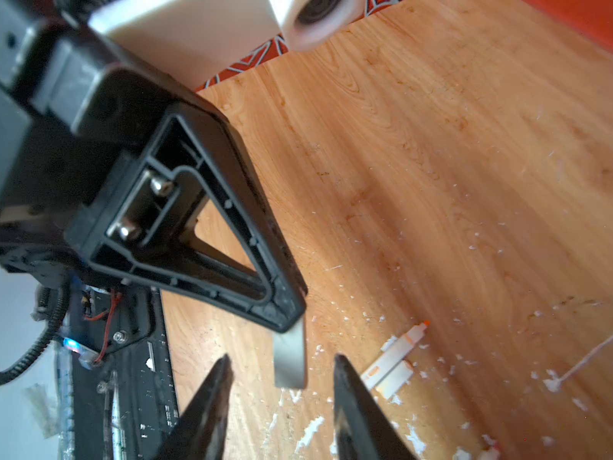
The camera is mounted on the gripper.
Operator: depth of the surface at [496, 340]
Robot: about 27.8 centimeters
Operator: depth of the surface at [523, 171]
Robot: about 34.8 centimeters
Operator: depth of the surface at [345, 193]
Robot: about 35.5 centimeters
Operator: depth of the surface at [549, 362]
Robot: about 26.9 centimeters
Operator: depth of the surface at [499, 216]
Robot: about 32.8 centimeters
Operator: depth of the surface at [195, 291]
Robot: about 9.6 centimeters
